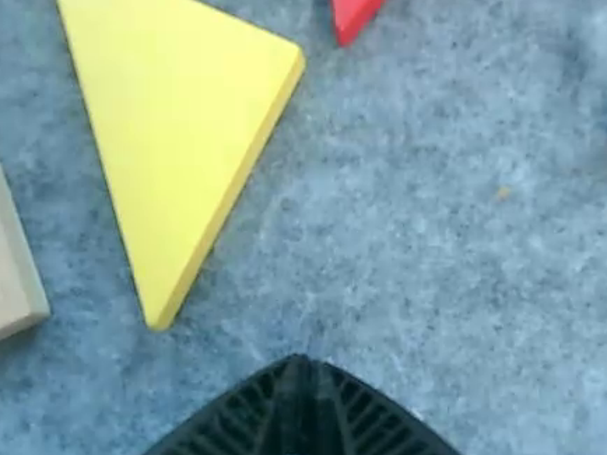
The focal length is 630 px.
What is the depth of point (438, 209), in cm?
14.1
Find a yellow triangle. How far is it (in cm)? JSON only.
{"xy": [188, 87], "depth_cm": 14.0}
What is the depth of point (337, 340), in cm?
13.8
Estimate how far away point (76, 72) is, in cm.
15.2
